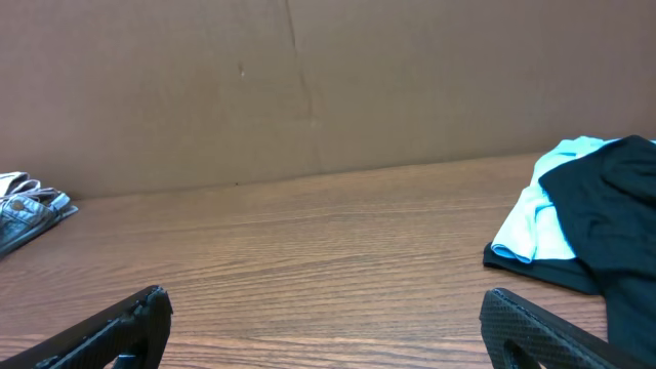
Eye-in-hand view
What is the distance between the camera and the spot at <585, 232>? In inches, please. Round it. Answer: approximately 13in
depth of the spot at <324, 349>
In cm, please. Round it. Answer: approximately 30cm
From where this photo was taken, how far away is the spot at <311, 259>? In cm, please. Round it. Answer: approximately 42cm
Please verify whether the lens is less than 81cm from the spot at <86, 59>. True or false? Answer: true
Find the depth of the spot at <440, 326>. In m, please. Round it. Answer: approximately 0.30m
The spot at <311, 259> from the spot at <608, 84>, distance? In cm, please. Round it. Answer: approximately 53cm
